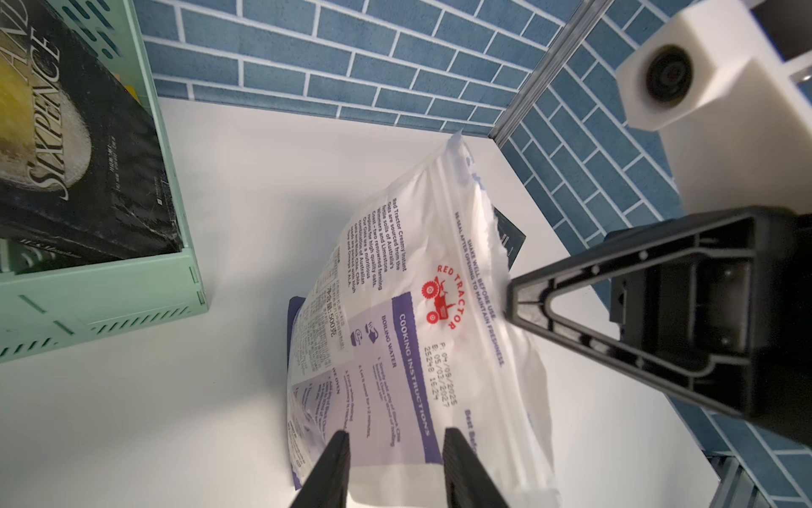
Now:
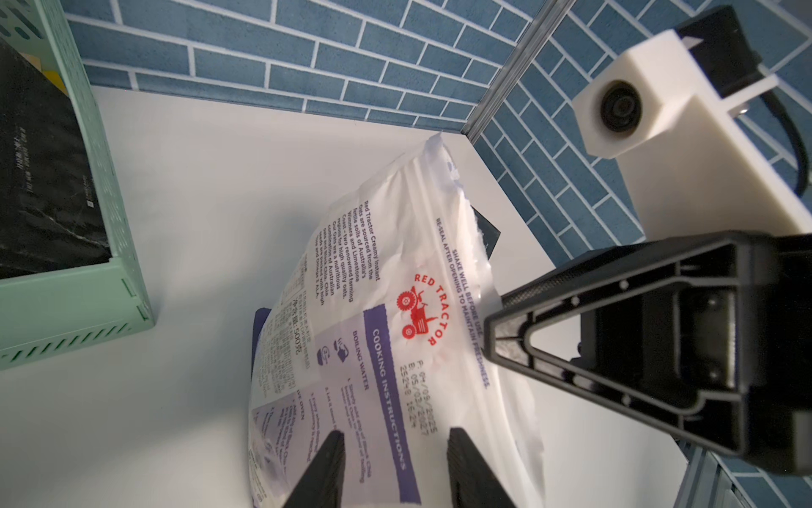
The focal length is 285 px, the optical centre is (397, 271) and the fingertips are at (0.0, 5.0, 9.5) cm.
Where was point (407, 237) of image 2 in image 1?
[431, 231]
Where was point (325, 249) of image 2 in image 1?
[356, 242]
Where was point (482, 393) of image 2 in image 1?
[497, 371]
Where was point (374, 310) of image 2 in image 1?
[401, 297]
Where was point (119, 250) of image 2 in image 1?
[187, 242]
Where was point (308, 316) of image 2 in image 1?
[342, 303]
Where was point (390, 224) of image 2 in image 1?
[417, 220]
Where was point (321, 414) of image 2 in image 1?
[355, 389]
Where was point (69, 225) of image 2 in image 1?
[144, 219]
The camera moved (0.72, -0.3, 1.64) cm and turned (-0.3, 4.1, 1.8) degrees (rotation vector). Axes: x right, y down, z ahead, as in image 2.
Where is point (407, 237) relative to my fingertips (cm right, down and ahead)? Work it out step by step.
In image 1: (431, 231)
Lens distortion: small
Without the rotation = (431, 231) rotated by (0.3, -4.1, -1.8) degrees = (409, 229)
Parallax in y = 229 - 237 = -8 px, too small to triangulate
Depth by eye ~ 11.4 cm
Right of the camera = (x - centre x) * depth / focal length = (407 - 397) * 11.4 / 285 = 0.4 cm
Down from the camera = (y - centre y) * depth / focal length = (237 - 271) * 11.4 / 285 = -1.4 cm
Offset = (right, down, depth) - fingertips = (0.4, -1.4, 11.4) - (0.0, 5.0, 9.5) = (0.4, -6.4, 1.9) cm
Between the fingers? no
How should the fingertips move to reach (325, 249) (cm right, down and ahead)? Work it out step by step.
In image 1: (356, 242)
Lens distortion: small
Without the rotation = (356, 242) rotated by (0.3, -4.1, -1.8) degrees = (334, 242)
Parallax in x = 334 - 325 = 9 px, too small to triangulate
Depth by eye ~ 14.0 cm
Right of the camera = (x - centre x) * depth / focal length = (325 - 397) * 14.0 / 285 = -3.5 cm
Down from the camera = (y - centre y) * depth / focal length = (249 - 271) * 14.0 / 285 = -1.1 cm
Offset = (right, down, depth) - fingertips = (-3.5, -1.1, 14.0) - (0.0, 5.0, 9.5) = (-3.5, -6.1, 4.5) cm
Between the fingers? no
